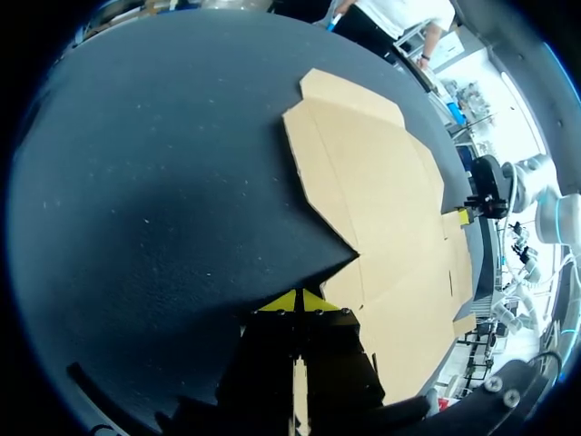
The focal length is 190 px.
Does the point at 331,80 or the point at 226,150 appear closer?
the point at 226,150

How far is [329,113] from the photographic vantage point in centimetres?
15.4

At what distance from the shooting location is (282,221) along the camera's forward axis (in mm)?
111

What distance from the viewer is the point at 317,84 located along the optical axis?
151 millimetres

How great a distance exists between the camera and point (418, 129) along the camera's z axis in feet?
0.902

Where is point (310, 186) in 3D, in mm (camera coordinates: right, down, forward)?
(7, -23, 115)

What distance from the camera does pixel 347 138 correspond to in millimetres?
156

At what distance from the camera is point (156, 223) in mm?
78

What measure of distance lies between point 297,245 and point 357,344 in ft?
0.215

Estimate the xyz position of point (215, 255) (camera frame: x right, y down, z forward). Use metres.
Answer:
(-0.042, 0.016, 0.090)

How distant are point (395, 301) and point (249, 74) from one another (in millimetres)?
237

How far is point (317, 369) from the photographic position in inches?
2.07

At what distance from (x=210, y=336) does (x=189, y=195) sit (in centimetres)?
7.5

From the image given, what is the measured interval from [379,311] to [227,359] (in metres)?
0.116

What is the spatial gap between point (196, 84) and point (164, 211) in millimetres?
102

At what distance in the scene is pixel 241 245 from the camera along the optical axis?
0.319 feet

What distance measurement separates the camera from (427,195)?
214 millimetres

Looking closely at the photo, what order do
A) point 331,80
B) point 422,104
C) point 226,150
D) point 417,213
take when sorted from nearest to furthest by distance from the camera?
point 226,150, point 331,80, point 417,213, point 422,104

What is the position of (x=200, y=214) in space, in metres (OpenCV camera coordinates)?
(-0.051, -0.005, 0.090)

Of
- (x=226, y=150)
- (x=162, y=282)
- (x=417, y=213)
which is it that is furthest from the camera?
(x=417, y=213)

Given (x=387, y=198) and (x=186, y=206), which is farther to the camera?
(x=387, y=198)

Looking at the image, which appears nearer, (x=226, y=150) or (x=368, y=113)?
(x=226, y=150)

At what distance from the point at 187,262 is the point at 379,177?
0.553 ft
